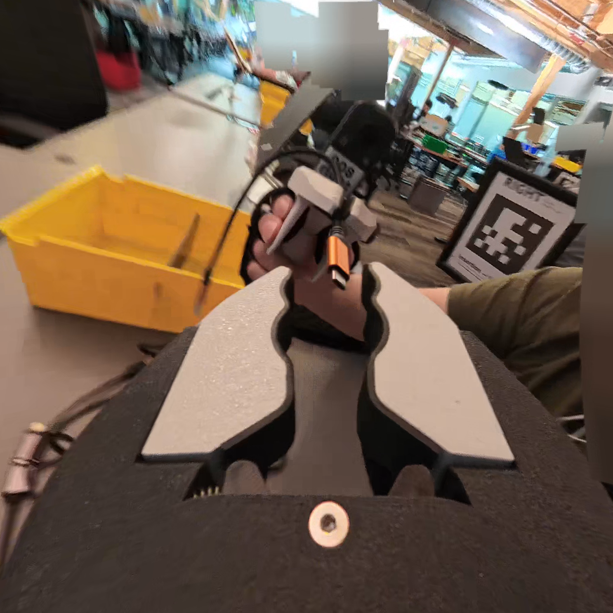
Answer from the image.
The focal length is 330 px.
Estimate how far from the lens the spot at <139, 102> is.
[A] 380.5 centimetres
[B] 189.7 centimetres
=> [A] 380.5 centimetres
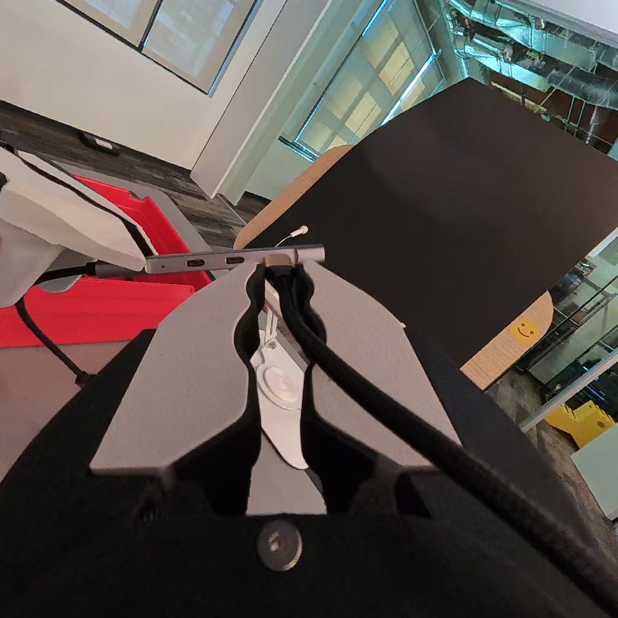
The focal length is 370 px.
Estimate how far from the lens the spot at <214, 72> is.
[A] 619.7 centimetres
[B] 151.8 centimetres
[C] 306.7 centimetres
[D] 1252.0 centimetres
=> [C] 306.7 centimetres
